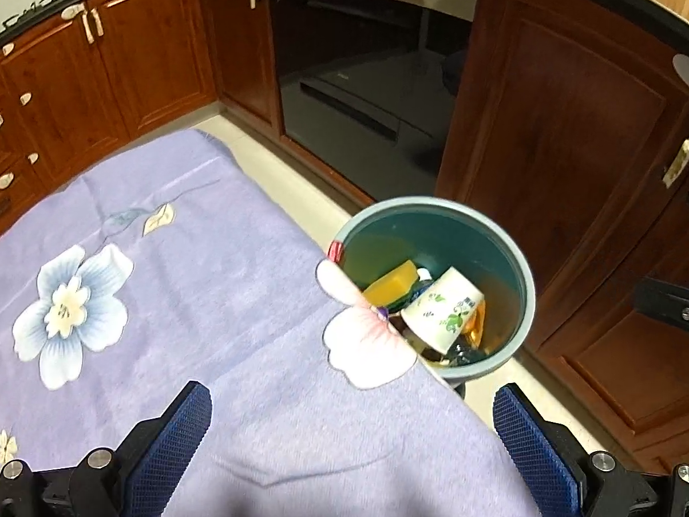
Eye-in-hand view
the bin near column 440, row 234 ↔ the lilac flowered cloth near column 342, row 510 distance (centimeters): 36.4
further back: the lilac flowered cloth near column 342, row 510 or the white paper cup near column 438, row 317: white paper cup
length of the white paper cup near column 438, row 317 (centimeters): 8.4
